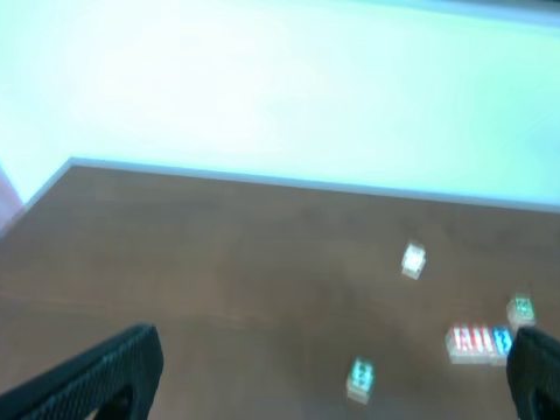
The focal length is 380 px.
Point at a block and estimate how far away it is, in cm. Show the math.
Location: (361, 378)
Opposite edges: (354, 400), (368, 361)
Size in pixels = √((368 − 354)² + (400 − 361)²) = 41 px
Real size ≈ 5.4 cm
Depth = focal length × real size ÷ size in pixels = 380 × 5.4 ÷ 41 = 50.0 cm
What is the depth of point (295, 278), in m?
0.647
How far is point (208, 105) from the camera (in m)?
0.748
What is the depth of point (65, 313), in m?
0.561
